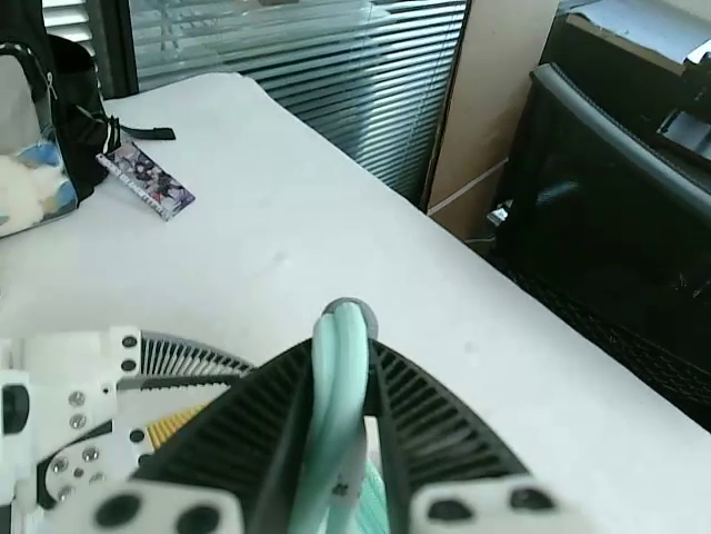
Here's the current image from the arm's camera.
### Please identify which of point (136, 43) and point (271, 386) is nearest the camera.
point (271, 386)

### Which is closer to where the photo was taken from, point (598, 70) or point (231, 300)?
point (231, 300)

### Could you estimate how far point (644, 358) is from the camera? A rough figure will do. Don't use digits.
six hundred seventy-six millimetres

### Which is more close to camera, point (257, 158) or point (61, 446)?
point (61, 446)

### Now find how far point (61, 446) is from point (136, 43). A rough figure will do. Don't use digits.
six hundred sixty-eight millimetres

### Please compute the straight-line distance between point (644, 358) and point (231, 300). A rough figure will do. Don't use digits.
five hundred forty-six millimetres

